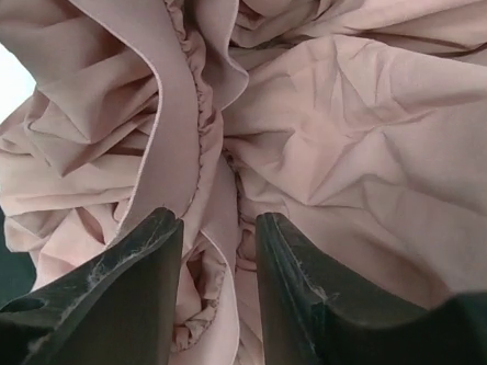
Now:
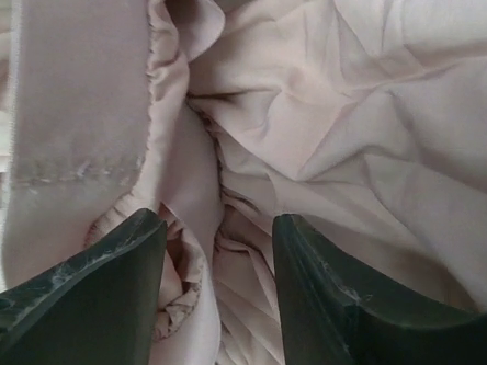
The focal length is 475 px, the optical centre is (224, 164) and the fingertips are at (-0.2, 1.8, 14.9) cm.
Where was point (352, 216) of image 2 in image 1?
[352, 234]
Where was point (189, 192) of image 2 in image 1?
[216, 213]
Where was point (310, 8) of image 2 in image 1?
[319, 67]
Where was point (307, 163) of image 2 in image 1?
[316, 191]
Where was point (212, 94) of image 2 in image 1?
[235, 135]
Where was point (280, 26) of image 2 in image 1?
[293, 81]
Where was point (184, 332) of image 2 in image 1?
[203, 343]
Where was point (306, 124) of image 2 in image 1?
[315, 159]
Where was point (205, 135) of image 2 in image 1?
[227, 169]
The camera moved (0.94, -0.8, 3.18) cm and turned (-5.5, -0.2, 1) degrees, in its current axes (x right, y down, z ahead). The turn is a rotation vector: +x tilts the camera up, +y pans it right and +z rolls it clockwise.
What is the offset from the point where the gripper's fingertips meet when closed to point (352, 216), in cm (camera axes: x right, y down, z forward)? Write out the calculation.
Match in image 1: (352, 234)
Lens distortion: small
Corrected for the turn = (352, 234) rotated by (5.5, 0.2, -1) degrees = (353, 186)
Disparity in y = 186 − 216 = -30 px
Pixels from centre = 186 − 164 = 22 px
Depth = (focal length × move down − pixels from centre × move ahead) / disparity = (475 × (-0.8) − 22 × 3.18) / (-30) = (-380 − 69.96) / (-30) = -449.96 / (-30) = 15.0 cm
Right of the camera = (x − centre x) × depth / focal length = (352 − 224) × 15.0 / 475 = 4.0 cm
Down from the camera = (y − centre y) × depth / focal length = (216 − 164) × 15.0 / 475 = 1.6 cm
Offset = (right, down, depth) − fingertips = (4.0, 1.6, 15.0) − (-0.2, 1.8, 14.9) = (4.2, -0.2, 0.1) cm
Between the fingers? maybe
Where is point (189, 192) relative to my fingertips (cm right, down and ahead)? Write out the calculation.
Match in image 1: (216, 213)
Lens distortion: small
Corrected for the turn = (216, 213) rotated by (5.5, 0.2, -1) degrees = (218, 167)
Disparity in x = 218 − 189 = 29 px
Pixels from centre = 218 − 224 = -6 px
Depth = (focal length × move right − pixels from centre × move ahead) / disparity = (475 × 0.94 − (-6) × 3.18) / 29 = (446.5 − (-19.08)) / 29 = 465.58 / 29 = 16.1 cm
Right of the camera = (x − centre x) × depth / focal length = (189 − 224) × 16.1 / 475 = -1.2 cm
Down from the camera = (y − centre y) × depth / focal length = (192 − 164) × 16.1 / 475 = 0.9 cm
Offset = (right, down, depth) − fingertips = (-1.2, 0.9, 16.1) − (-0.2, 1.8, 14.9) = (-1.0, -0.9, 1.2) cm
Between the fingers? maybe
